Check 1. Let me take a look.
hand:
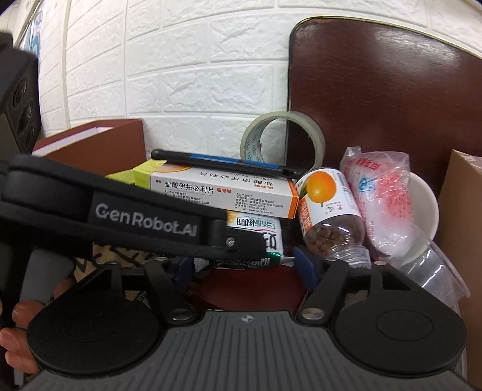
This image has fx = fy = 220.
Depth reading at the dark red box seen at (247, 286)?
147 mm

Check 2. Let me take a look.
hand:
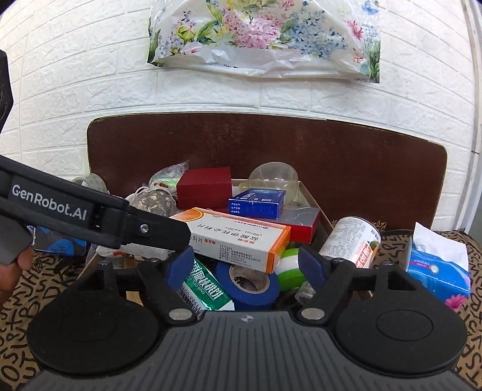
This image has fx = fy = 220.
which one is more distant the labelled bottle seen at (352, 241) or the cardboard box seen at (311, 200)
The cardboard box

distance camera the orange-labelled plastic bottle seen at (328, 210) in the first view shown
150 mm

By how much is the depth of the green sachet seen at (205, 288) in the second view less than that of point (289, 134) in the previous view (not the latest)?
120 mm

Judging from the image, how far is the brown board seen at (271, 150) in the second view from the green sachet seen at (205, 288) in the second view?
311 mm

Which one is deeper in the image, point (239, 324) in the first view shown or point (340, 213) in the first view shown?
Point (340, 213) in the first view shown

